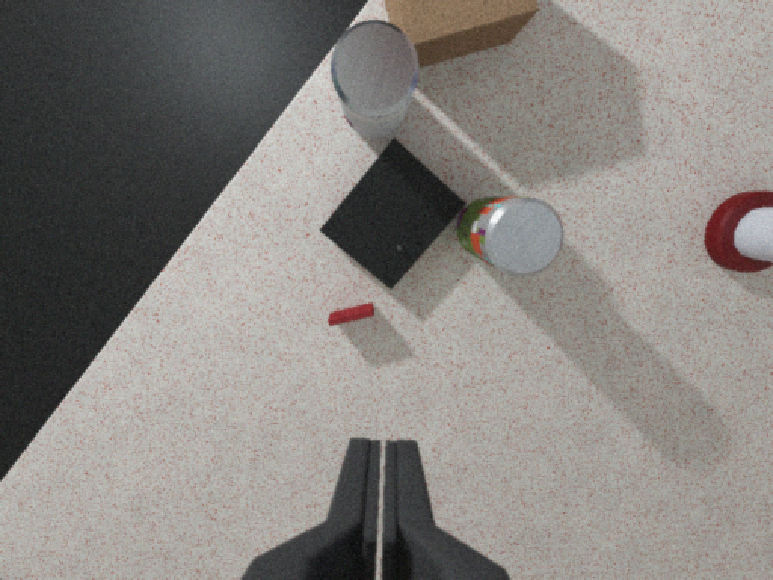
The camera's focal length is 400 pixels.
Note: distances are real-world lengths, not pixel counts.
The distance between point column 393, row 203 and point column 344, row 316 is 5.1 inches.
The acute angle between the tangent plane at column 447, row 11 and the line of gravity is 90 deg.
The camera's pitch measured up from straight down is 13 deg.
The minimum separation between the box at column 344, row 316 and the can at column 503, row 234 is 4.7 inches.
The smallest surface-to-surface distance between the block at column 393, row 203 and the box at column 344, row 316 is 1.1 inches.
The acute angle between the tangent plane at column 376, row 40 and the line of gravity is 90 deg.
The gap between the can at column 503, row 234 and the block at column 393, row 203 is 0.2 inches.
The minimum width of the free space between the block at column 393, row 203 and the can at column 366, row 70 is 0.3 inches.
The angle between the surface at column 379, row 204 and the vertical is 90 deg.
